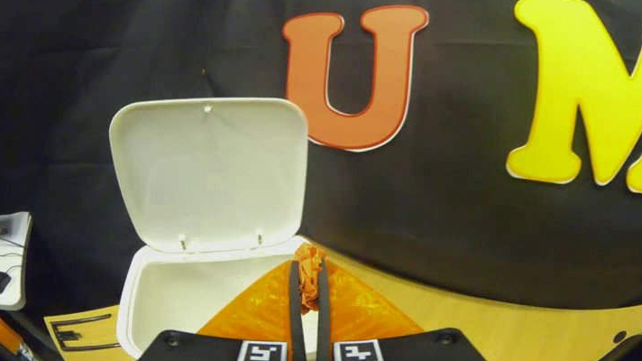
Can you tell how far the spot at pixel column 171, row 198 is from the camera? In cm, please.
26.5 centimeters

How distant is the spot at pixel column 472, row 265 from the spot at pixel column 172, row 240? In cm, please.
50.7 centimeters

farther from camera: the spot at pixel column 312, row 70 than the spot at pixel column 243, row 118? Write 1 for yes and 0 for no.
1

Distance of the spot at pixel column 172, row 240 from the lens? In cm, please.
29.1 centimeters

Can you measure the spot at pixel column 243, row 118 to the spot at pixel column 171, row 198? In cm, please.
11.9 centimeters

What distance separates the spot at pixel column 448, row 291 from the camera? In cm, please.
57.7 centimeters

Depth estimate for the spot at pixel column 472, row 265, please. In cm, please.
48.5 centimeters

